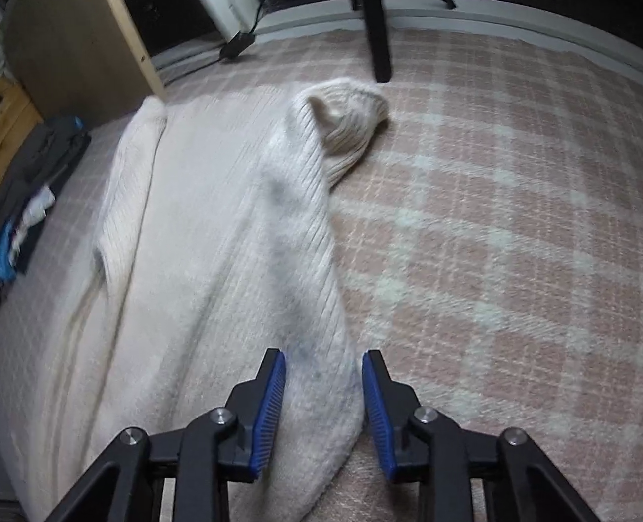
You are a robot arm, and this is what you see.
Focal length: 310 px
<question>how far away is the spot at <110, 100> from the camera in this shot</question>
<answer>36.1 centimetres</answer>
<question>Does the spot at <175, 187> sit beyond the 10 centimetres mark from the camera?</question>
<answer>yes</answer>
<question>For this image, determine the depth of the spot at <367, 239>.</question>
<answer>16.0 centimetres</answer>
